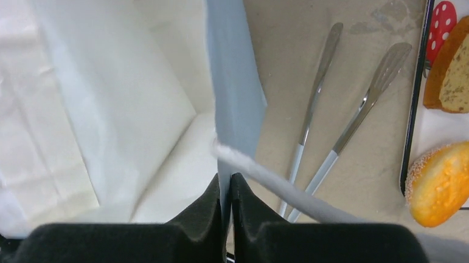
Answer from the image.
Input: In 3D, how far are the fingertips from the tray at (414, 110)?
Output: approximately 29.8 cm
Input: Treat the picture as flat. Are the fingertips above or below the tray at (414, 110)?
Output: below
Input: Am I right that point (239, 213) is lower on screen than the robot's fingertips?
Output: yes
